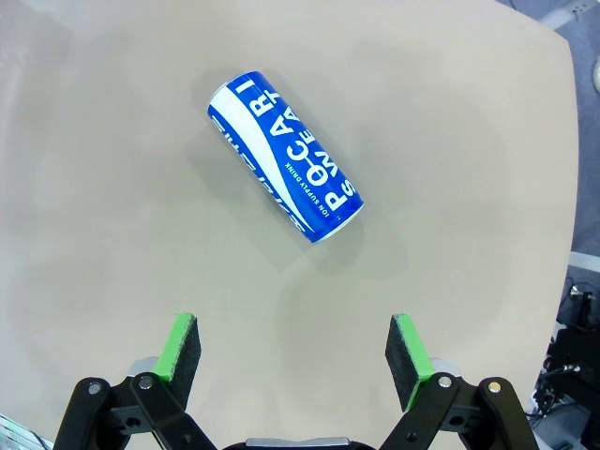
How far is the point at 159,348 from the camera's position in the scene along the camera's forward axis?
0.284 meters

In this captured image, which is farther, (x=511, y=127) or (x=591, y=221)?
(x=591, y=221)

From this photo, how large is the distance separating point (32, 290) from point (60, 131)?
0.555 feet

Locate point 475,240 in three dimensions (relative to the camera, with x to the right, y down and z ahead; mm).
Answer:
(162, 8, 288)

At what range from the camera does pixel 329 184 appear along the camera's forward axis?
0.756ft

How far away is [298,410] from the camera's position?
0.963 ft

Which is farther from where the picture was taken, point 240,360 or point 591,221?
point 591,221

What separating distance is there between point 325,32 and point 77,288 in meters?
0.338

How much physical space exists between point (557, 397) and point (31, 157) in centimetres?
211.5

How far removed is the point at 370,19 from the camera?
269mm

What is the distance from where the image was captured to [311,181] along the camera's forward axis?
0.751ft

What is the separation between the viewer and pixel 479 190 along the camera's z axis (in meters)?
0.285

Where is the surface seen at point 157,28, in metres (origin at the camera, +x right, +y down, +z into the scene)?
(-0.139, -0.195, 0.262)

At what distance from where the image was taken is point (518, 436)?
0.063 m

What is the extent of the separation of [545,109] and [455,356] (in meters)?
0.280

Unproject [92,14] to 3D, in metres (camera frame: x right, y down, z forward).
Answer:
(-0.224, -0.232, 0.256)

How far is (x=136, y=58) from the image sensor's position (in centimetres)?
26.3

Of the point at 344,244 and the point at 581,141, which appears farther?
the point at 581,141

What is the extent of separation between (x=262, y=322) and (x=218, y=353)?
5.1 centimetres

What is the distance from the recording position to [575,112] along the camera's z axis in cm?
28.3

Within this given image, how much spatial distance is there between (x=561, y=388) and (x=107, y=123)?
1.916 metres
